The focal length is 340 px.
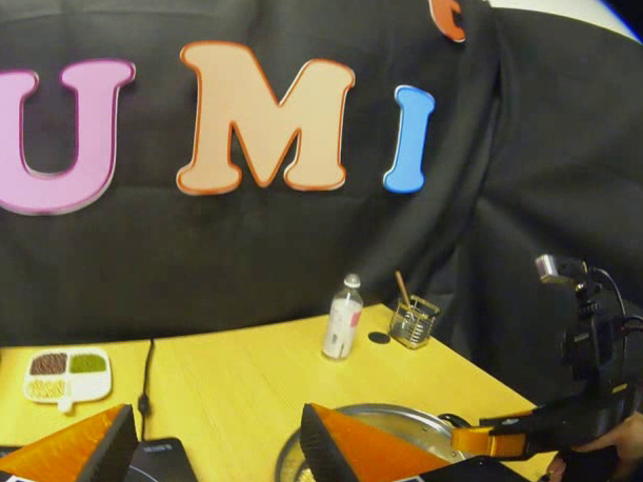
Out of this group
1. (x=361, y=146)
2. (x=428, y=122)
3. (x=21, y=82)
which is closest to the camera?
(x=21, y=82)

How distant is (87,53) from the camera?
1.157 feet

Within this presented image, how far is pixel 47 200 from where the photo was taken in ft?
1.309

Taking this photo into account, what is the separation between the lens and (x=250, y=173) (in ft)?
1.841

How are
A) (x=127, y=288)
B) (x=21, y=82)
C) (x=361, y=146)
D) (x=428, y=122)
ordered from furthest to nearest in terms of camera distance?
(x=428, y=122) → (x=361, y=146) → (x=127, y=288) → (x=21, y=82)

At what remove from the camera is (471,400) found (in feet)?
1.709

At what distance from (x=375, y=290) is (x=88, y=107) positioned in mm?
769

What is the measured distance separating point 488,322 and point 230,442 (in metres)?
0.851

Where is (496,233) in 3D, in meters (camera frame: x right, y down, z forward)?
(0.543, -0.035, 0.929)

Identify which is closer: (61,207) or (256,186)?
(61,207)

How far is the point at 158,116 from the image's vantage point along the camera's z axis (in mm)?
448

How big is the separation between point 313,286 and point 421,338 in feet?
0.911

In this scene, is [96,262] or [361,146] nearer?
[96,262]

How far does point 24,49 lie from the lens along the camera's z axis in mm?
291

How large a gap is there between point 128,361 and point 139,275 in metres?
0.184

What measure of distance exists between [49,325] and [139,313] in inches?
7.42

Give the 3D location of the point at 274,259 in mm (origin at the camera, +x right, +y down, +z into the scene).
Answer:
(-93, 41, 661)

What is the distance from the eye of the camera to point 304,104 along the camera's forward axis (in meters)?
0.558

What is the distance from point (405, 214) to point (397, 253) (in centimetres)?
11.0

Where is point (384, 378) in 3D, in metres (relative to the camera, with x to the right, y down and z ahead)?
(0.134, 0.283, 0.580)

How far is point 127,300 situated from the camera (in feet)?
1.745

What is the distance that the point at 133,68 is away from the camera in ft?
1.299
